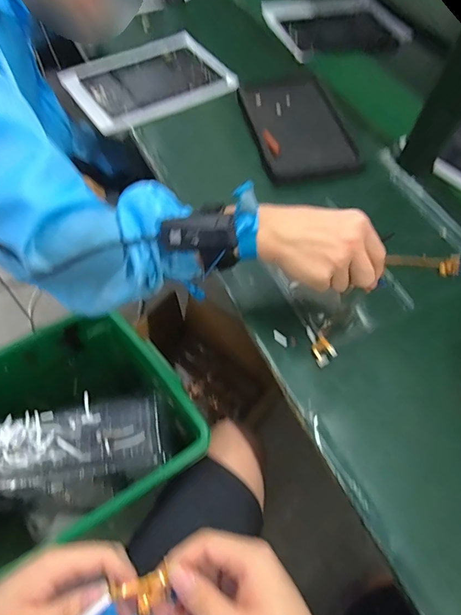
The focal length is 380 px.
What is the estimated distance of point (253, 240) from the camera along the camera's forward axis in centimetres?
38.3

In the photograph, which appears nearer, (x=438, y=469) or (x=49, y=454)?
(x=438, y=469)

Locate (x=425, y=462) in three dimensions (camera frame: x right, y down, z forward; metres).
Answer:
(0.205, 0.163, 0.400)

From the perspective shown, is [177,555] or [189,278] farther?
[189,278]

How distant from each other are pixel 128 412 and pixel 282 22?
919 mm

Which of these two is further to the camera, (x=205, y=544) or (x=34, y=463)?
(x=34, y=463)

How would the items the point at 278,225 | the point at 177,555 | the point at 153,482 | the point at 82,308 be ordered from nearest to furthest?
the point at 177,555
the point at 278,225
the point at 82,308
the point at 153,482

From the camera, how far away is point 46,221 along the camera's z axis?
384 mm

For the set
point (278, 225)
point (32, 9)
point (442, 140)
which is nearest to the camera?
point (278, 225)

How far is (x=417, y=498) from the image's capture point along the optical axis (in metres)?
0.38

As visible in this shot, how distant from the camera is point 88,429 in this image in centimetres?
56.4

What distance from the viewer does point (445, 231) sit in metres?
0.56

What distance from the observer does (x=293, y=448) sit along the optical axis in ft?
3.17

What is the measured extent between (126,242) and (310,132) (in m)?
0.43

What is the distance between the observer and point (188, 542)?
10.65 inches

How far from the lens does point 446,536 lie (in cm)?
37.0

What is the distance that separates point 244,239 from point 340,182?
0.34 metres

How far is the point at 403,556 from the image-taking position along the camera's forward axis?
1.159 feet

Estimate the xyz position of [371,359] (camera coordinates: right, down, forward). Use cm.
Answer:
(16.3, 6.1, 44.2)

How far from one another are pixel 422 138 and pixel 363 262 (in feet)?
1.07

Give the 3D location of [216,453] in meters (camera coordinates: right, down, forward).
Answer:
(-0.021, 0.213, 0.549)

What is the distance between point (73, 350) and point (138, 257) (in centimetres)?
35.0

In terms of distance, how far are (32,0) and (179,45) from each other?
287 millimetres
